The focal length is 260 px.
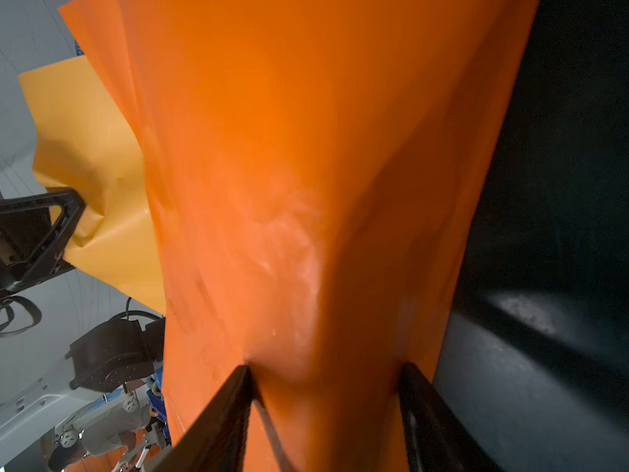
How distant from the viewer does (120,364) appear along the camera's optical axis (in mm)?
374

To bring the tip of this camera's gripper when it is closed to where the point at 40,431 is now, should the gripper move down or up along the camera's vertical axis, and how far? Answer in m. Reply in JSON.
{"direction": "down", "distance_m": 0.204}

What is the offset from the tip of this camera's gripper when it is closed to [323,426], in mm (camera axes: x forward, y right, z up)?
(-23, 0, -1)

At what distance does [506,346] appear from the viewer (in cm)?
9.8

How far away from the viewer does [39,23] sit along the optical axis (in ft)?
1.556

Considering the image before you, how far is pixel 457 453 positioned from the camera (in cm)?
6.3

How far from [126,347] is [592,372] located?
0.473 meters

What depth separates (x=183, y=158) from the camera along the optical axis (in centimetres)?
7.3

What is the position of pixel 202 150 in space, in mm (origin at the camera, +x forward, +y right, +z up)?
(65, -27, 20)

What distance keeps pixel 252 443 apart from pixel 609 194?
13.0 cm

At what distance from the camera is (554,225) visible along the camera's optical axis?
8.0 centimetres

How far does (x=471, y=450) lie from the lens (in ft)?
0.216

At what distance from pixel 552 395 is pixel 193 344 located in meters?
0.144

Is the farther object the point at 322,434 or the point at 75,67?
the point at 75,67

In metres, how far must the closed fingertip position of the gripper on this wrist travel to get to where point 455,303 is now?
0.062

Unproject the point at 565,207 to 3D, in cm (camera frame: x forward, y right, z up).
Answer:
(7.7, 7.6, 0.8)

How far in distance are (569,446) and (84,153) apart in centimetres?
32.4

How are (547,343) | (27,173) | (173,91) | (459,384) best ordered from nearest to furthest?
1. (173,91)
2. (547,343)
3. (459,384)
4. (27,173)

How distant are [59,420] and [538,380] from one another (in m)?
0.571

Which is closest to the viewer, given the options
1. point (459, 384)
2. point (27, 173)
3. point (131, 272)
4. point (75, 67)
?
point (459, 384)

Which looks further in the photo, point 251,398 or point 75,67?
point 75,67

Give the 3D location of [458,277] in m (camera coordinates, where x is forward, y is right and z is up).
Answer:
(0.104, 0.058, -0.015)

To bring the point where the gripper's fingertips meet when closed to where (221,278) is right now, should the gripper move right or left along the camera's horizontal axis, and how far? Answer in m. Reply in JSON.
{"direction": "left", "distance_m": 0.032}

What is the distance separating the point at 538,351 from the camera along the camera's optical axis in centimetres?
9.0

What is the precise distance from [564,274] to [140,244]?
27.9 cm

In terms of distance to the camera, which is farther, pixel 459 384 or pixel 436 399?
pixel 459 384

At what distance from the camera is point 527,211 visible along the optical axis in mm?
84
